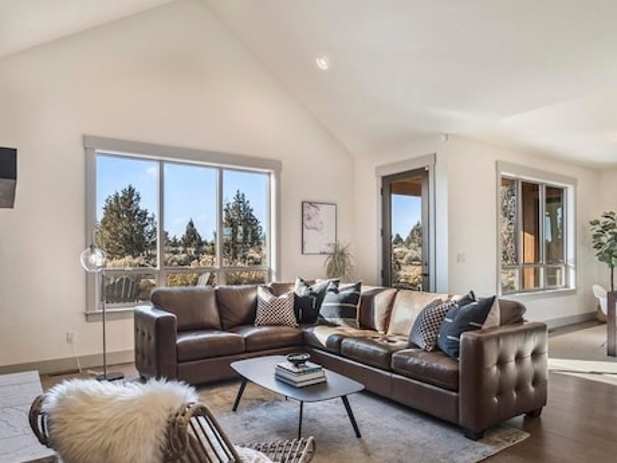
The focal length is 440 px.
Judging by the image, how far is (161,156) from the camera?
5288 millimetres

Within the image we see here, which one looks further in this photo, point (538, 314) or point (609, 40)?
point (538, 314)

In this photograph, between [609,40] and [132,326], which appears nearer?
[609,40]

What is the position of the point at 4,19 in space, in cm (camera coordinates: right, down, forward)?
(-238, -166, 368)

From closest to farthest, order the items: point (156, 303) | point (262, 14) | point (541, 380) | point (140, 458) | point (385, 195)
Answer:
point (140, 458) < point (541, 380) < point (156, 303) < point (262, 14) < point (385, 195)

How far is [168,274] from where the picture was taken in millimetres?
5382

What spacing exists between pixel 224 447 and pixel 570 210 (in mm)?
7614

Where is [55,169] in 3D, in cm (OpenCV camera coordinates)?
(-259, -62, 470)

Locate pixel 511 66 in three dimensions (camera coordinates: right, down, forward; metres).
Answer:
(1.95, -1.57, 4.22)

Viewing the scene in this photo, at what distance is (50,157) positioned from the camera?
4679 mm

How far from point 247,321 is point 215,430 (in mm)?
3342

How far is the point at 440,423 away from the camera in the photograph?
120 inches

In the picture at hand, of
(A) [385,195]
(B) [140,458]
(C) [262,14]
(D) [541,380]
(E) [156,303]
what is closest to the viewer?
(B) [140,458]

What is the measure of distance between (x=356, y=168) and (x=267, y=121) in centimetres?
162

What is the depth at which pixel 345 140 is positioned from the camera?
6.67m

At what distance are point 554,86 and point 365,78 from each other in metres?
2.03

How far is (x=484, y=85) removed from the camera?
15.0 feet

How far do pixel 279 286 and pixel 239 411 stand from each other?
6.00 feet

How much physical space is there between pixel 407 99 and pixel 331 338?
2.96m

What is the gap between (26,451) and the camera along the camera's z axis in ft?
6.38

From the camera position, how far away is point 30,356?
447cm

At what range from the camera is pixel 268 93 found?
6144 mm

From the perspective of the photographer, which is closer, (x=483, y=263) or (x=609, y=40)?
(x=609, y=40)
